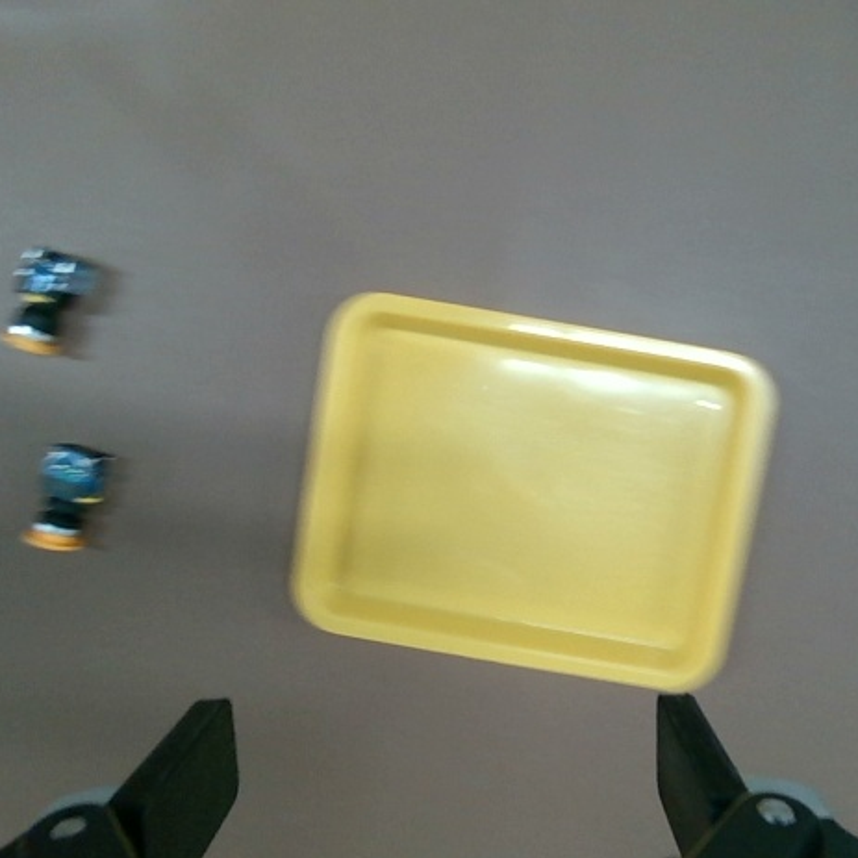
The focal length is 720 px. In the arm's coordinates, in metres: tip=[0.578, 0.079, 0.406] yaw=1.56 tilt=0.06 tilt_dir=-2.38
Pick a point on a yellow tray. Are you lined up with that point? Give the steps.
Yellow tray: at (532, 490)
Going straight down, the gripper lands at: (497, 486)
Gap right in the image ≈ 0.028 m
Gap up in the image ≈ -0.004 m
Image right, in the arm's axes = (cos(yaw), sin(yaw)) = (cos(1.56), sin(1.56)) = (0.011, 1.000)
Image up, in the arm's axes = (-sin(yaw), cos(yaw)) = (-1.000, 0.011)
Move = gap right × image right + gap up × image up = 0.028 × (0.011, 1.000) + (-0.004) × (-1.000, 0.011) = (0.004, 0.028) m
Goal = tip + move = (0.578, 0.079) + (0.004, 0.028) = (0.582, 0.107) m
Distance to move = √(0.004² + 0.028²) = 0.028 m
Lined up (within 0.02 m)? 0.028 ≥ 0.02, so no
